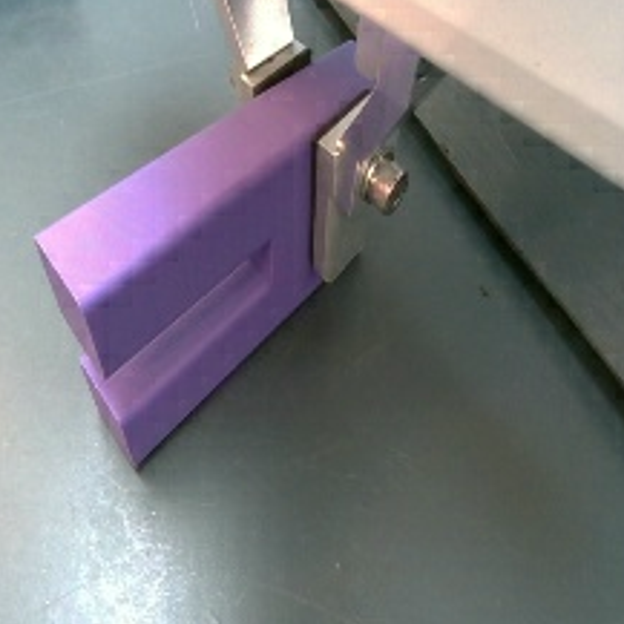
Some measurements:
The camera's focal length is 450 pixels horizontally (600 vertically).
distance camera the floor seen at <444, 490>
(Unit: cm) Roughly is fine. -> About 13 cm
Is the spot at <205, 145> at less than 20 cm from the camera? -> Yes
Tell me the distance from the viewpoint to the spot at <196, 242>. (Unit: cm) Roughly is fine. -> About 10 cm
Could you estimate how far the spot at <312, 406> is from the camera (cm)? Roughly is fine. -> About 14 cm
Identify whichever of the spot at <159, 378> and the spot at <360, 271> lies farther from the camera. -> The spot at <360, 271>
Guess how far the spot at <401, 559> is from the lens. (Unit: cm) Roughly is fine. -> About 12 cm
Please report the distance between the lens and the spot at <329, 104>. (Unit: cm) Roughly is fine. -> About 13 cm
